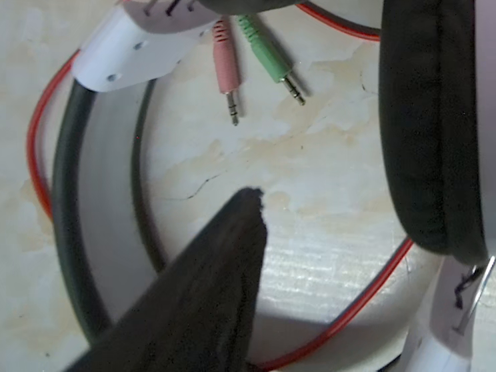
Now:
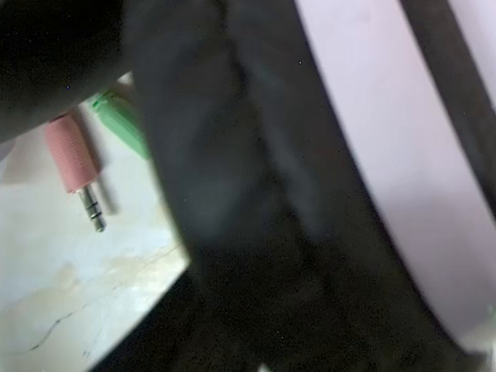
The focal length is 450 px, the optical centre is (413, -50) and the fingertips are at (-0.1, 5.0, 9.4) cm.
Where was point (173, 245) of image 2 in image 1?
[294, 133]
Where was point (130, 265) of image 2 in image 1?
[259, 145]
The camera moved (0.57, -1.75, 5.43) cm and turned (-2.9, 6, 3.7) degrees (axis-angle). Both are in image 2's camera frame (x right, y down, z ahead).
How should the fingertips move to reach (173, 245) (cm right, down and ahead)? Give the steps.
Same point in image 1: (294, 133)
Lens distortion: small
Without the rotation = (294, 133) rotated by (2.9, -6, -3.7) degrees = (257, 121)
Disparity in y = 121 - 245 = -124 px
Pixels from centre = 121 - (-50) = 171 px
Depth = (focal length * move down - pixels from centre * move ahead) / disparity = (450 * (-1.75) - 171 * 5.43) / (-124) = (-787.5 - 928.53) / (-124) = -1716.03 / (-124) = 13.8 cm
Right of the camera ~ -7.3 cm
Down from the camera ~ 8.5 cm
Offset = (right, down, depth) - fingertips = (-7.3, 8.5, 13.8) - (-0.1, 5.0, 9.4) = (-7.2, 3.5, 4.4) cm
Is that point where the fingertips would close? no
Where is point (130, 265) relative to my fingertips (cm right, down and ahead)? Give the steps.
Same point in image 1: (259, 145)
Lens distortion: small
Without the rotation = (259, 145) rotated by (2.9, -6, -3.7) degrees = (221, 137)
Disparity in y = 137 - 265 = -128 px
Pixels from centre = 137 - (-50) = 187 px
Depth = (focal length * move down - pixels from centre * move ahead) / disparity = (450 * (-1.75) - 187 * 5.43) / (-128) = (-787.5 - 1015.41) / (-128) = -1802.91 / (-128) = 14.1 cm
Right of the camera ~ -8.9 cm
Down from the camera ~ 9.3 cm
Offset = (right, down, depth) - fingertips = (-8.9, 9.3, 14.1) - (-0.1, 5.0, 9.4) = (-8.8, 4.3, 4.7) cm
Is that point where the fingertips would close? no
